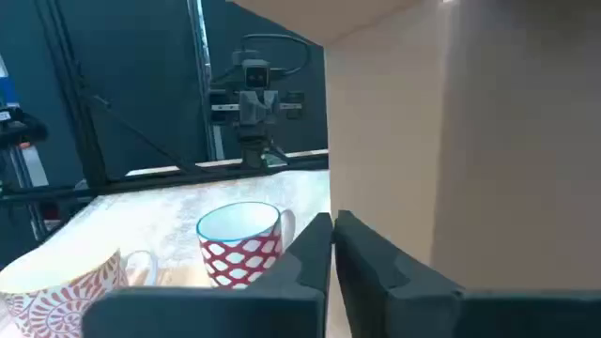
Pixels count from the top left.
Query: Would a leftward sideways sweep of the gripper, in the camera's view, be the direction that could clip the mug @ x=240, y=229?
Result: yes
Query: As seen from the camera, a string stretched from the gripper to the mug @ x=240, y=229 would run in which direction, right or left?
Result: left
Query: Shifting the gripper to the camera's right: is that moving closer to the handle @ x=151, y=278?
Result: no
